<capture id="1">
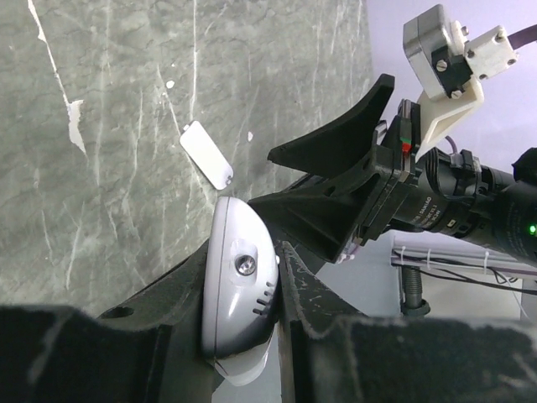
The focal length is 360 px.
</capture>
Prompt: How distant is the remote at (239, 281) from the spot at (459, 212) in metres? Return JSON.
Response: {"result_m": 0.205}

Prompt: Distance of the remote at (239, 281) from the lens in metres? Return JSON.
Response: {"result_m": 0.091}

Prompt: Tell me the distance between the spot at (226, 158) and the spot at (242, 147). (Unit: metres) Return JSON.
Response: {"result_m": 0.028}

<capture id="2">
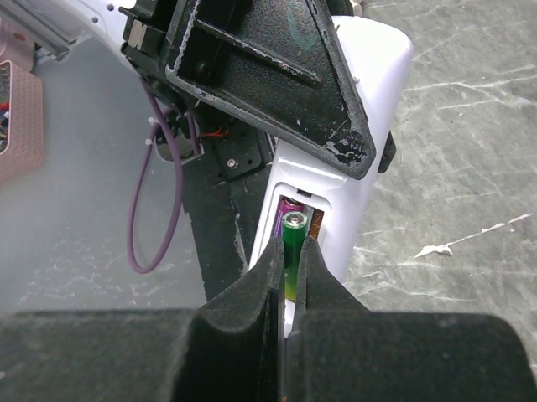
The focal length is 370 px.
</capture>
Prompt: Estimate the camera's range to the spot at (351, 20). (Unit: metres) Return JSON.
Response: {"result_m": 0.134}

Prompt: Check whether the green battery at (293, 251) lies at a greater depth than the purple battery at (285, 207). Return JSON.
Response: {"result": false}

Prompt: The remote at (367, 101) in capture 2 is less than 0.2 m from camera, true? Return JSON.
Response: {"result": true}

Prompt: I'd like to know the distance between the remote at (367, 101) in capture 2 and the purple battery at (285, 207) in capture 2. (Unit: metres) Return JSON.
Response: {"result_m": 0.055}

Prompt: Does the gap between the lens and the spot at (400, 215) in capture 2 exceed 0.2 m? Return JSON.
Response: {"result": true}

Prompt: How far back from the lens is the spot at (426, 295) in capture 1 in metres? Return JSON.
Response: {"result_m": 0.998}

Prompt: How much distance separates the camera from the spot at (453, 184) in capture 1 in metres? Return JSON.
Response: {"result_m": 0.243}

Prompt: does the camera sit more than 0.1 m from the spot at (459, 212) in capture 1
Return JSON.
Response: {"result": true}

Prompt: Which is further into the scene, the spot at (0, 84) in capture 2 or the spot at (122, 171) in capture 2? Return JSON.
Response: {"result": "spot at (0, 84) in capture 2"}

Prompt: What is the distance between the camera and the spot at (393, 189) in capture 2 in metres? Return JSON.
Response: {"result_m": 0.373}

